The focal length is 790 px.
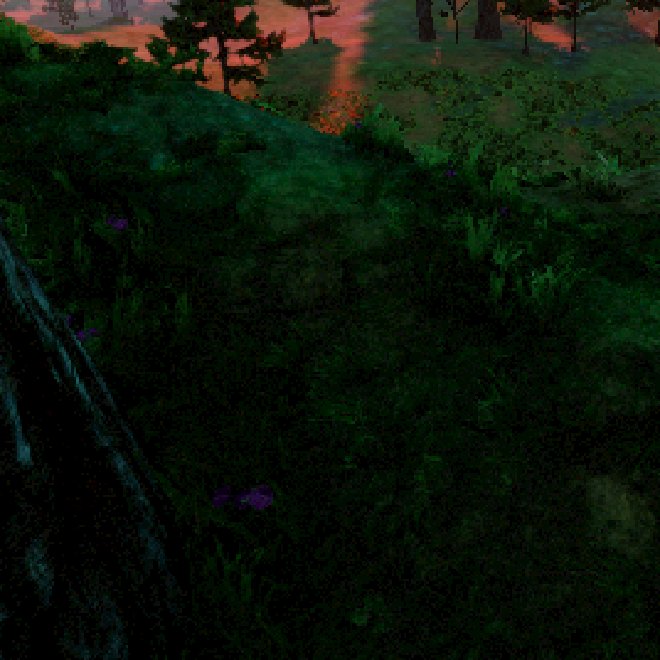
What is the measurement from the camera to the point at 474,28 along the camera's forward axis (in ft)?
153

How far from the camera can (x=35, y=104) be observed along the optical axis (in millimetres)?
5022

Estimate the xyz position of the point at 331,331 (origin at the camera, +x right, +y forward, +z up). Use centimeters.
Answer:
(3, 362, 1)

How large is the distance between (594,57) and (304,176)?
128ft

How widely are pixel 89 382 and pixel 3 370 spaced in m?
0.41

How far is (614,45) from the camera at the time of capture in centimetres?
4224

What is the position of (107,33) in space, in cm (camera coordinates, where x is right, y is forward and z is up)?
(-1409, 5433, 1969)

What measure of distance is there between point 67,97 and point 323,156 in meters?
1.47

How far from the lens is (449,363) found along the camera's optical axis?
325 cm

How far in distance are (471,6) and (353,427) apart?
52.8 m

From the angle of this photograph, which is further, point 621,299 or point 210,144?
point 210,144

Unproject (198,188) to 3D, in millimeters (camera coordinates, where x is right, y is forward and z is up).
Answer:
(-679, 4510, 794)

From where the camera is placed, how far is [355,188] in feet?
15.0

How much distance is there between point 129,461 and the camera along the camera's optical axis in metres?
2.33

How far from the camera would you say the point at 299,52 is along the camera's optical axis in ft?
141

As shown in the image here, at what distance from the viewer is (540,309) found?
3.20 metres

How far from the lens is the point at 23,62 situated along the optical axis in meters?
5.57

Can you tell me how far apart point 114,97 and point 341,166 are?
1.39 metres

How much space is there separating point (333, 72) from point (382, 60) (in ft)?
8.57
